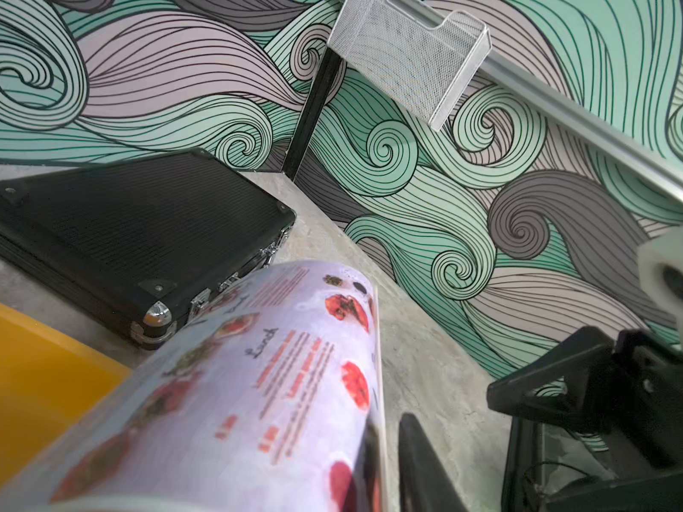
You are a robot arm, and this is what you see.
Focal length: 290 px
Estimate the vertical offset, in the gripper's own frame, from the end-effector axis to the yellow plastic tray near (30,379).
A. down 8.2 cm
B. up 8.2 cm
A
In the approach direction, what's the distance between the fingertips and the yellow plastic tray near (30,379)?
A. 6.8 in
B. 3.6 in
B
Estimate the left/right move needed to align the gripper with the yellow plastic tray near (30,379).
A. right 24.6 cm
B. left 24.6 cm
B
